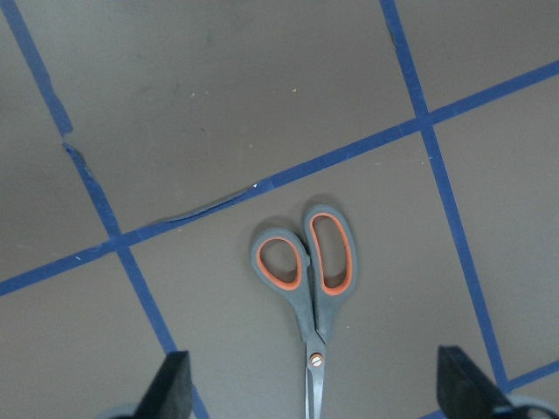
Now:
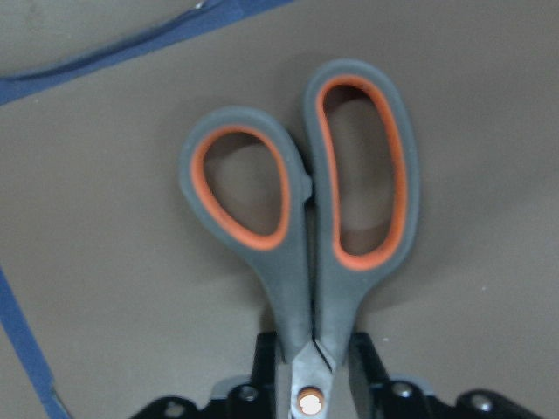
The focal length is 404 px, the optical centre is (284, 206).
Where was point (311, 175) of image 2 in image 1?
[309, 254]
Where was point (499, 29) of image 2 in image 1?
[385, 186]
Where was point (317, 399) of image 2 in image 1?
[319, 358]
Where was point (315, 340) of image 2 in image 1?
[316, 330]
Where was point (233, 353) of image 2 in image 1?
[276, 340]
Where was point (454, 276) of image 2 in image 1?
[377, 293]
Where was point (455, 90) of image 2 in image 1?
[369, 212]
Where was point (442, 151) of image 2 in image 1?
[366, 238]
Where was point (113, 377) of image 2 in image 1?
[216, 359]
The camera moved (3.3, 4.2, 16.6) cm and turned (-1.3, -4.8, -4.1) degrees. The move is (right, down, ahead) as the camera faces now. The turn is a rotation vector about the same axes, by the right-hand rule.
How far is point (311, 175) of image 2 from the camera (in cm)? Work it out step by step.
Match in image 1: (309, 254)
Lens distortion: small
Corrected for the turn = (309, 254) rotated by (1.3, 4.8, 4.1) degrees = (340, 248)
Shift in y = 248 - 175 = 73 px
Pixels from centre = 248 - 206 = 42 px
Depth = (focal length × move down - pixels from centre × move ahead) / shift = (404 × 4.2 - 42 × 16.6) / 73 = (1696.8 - 697.2) / 73 = 999.6 / 73 = 13.7 cm
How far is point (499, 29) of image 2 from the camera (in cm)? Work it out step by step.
Match in image 1: (385, 186)
Lens distortion: small
Corrected for the turn = (385, 186) rotated by (1.3, 4.8, 4.1) degrees = (423, 185)
Shift in y = 185 - 29 = 156 px
Pixels from centre = 185 - 206 = -21 px
Depth = (focal length × move down - pixels from centre × move ahead) / shift = (404 × 4.2 - (-21) × 16.6) / 156 = (1696.8 - (-348.6)) / 156 = 2045.4 / 156 = 13.1 cm
